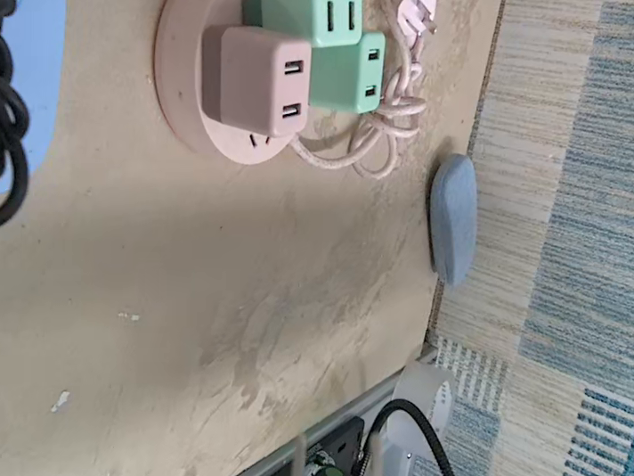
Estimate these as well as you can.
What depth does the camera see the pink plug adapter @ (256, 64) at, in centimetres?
27.9
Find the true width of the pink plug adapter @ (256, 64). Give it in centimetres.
5.3
